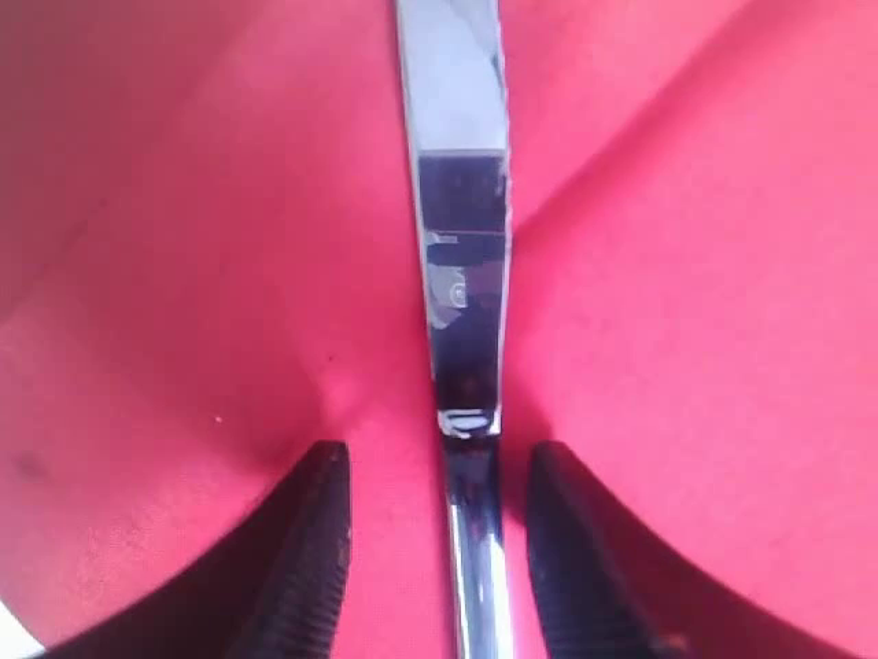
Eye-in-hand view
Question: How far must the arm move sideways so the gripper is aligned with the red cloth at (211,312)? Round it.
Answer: Left: 0.04 metres

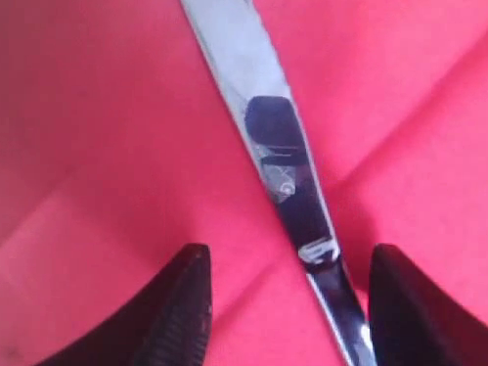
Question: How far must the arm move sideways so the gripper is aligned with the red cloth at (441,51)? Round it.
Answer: Right: 0.04 metres

